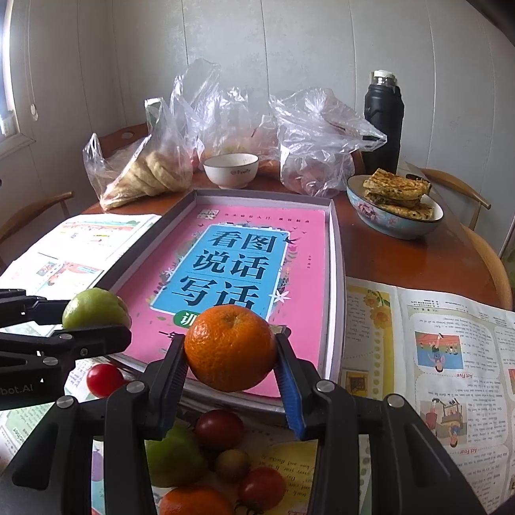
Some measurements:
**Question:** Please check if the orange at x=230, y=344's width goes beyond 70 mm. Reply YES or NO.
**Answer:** NO

